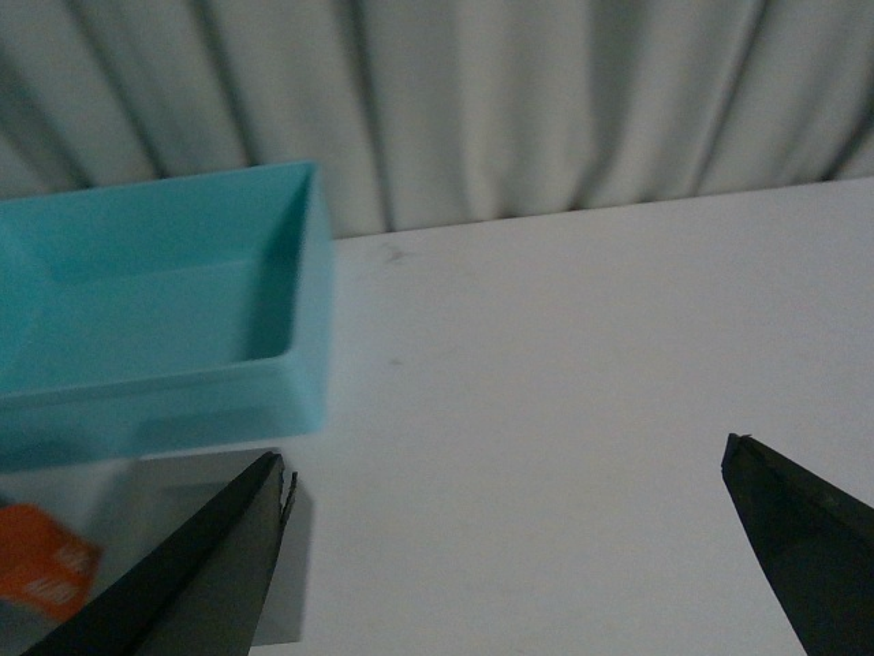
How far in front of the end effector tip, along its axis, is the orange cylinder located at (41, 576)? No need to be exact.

11 centimeters

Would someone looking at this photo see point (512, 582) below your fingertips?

yes

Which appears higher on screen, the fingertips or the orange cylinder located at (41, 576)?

the fingertips

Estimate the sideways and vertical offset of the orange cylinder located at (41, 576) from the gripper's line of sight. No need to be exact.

23 centimeters to the left / 20 centimeters down

